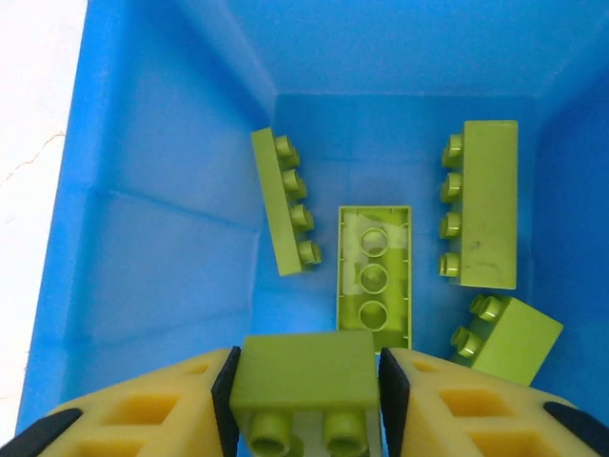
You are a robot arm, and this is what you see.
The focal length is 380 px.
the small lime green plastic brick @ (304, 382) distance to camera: 79 mm
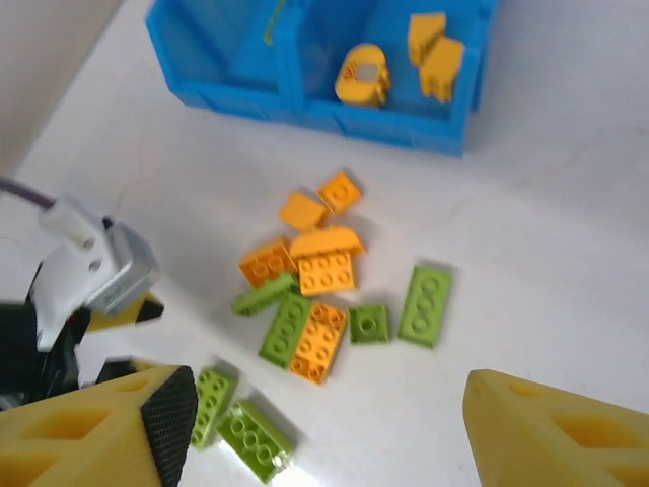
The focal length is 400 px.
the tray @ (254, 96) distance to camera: 379 mm
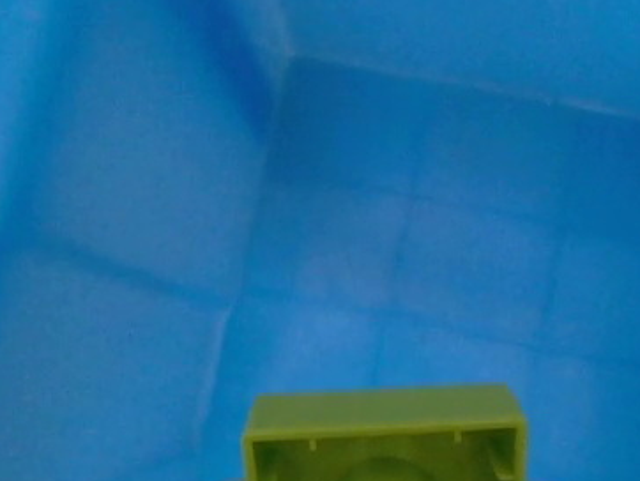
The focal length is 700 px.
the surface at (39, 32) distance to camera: 89 mm
